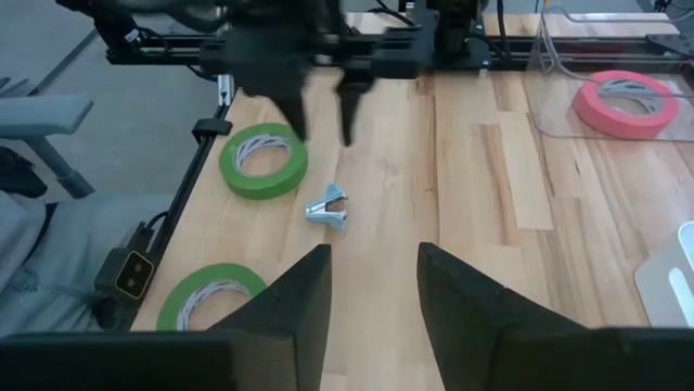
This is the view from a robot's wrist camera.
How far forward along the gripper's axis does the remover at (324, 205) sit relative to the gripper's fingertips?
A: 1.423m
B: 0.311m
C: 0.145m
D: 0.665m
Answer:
B
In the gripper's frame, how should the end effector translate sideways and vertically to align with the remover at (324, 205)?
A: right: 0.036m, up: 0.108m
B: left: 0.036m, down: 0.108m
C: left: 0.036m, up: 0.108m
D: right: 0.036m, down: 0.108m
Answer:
B
